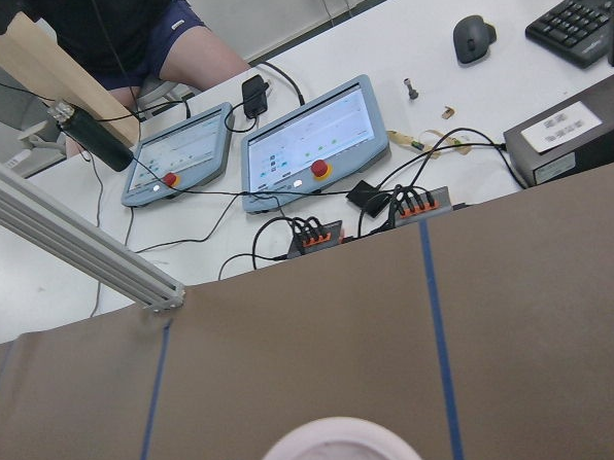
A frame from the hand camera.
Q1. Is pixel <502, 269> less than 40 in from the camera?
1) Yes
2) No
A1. 1)

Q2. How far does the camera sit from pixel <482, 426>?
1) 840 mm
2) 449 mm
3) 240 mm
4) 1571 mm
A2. 2)

